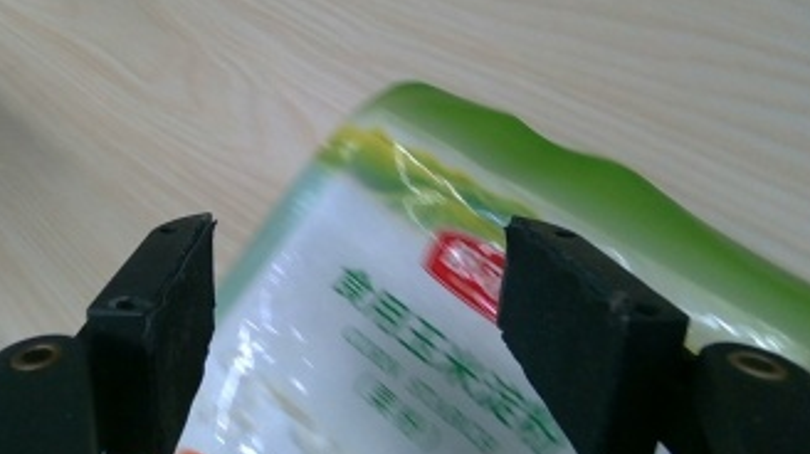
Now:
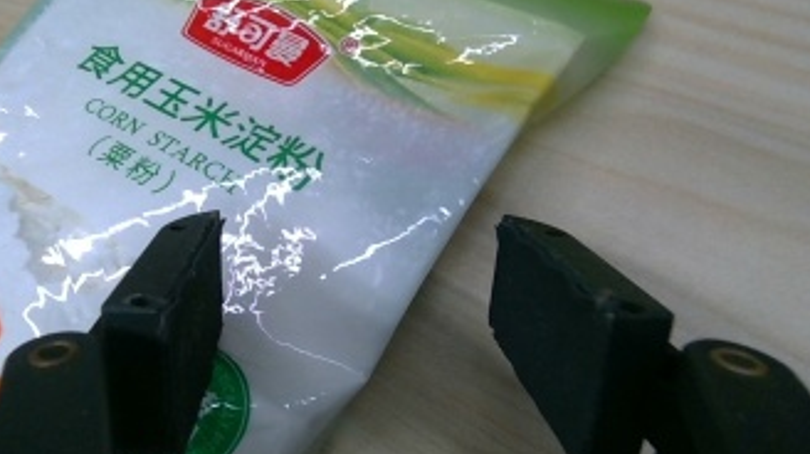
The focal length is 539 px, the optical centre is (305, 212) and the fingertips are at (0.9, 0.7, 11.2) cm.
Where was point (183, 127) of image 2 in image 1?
[436, 375]
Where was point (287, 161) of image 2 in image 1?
[537, 432]
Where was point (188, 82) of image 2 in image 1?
[435, 324]
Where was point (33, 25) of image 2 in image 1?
[287, 236]
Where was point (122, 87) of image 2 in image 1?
[375, 319]
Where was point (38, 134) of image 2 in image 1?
[306, 360]
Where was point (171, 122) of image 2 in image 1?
[424, 368]
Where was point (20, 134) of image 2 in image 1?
[290, 358]
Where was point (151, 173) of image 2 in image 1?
[418, 428]
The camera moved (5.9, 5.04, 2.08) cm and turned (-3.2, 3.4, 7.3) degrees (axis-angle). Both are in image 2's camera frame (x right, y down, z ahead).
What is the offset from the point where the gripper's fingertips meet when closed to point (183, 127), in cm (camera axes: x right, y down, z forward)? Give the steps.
In image 1: (436, 375)
Lens distortion: small
With the camera's turn undone = (436, 375) rotated by (3.2, -3.4, -7.3) degrees = (418, 325)
Parallax in x = 418 - 183 = 235 px
Pixels from centre = 418 - 305 = 113 px
Depth = (focal length * move right - pixels from centre * move ahead) / parallax = (539 * 5.9 - 113 * 2.08) / 235 = (3180.1 - 235.04) / 235 = 2945.06 / 235 = 12.5 cm
Right of the camera = (x - centre x) * depth / focal length = (183 - 305) * 12.5 / 539 = -2.8 cm
Down from the camera = (y - centre y) * depth / focal length = (127 - 212) * 12.5 / 539 = -2.0 cm
Offset = (right, down, depth) - fingertips = (-2.8, -2.0, 12.5) - (0.9, 0.7, 11.2) = (-3.7, -2.7, 1.3) cm
If I closed now, would that point be between the fingertips? no
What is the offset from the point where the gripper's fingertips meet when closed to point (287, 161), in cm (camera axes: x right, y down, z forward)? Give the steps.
In image 1: (537, 432)
Lens distortion: small
With the camera's turn undone = (537, 432) rotated by (3.2, -3.4, -7.3) degrees = (519, 365)
Parallax in x = 519 - 287 = 232 px
Pixels from centre = 519 - 305 = 214 px
Depth = (focal length * move right - pixels from centre * move ahead) / parallax = (539 * 5.9 - 214 * 2.08) / 232 = (3180.1 - 445.12) / 232 = 2734.98 / 232 = 11.8 cm
Right of the camera = (x - centre x) * depth / focal length = (287 - 305) * 11.8 / 539 = -0.4 cm
Down from the camera = (y - centre y) * depth / focal length = (161 - 212) * 11.8 / 539 = -1.1 cm
Offset = (right, down, depth) - fingertips = (-0.4, -1.1, 11.8) - (0.9, 0.7, 11.2) = (-1.3, -1.8, 0.6) cm
If I closed now, would that point be between the fingertips? maybe
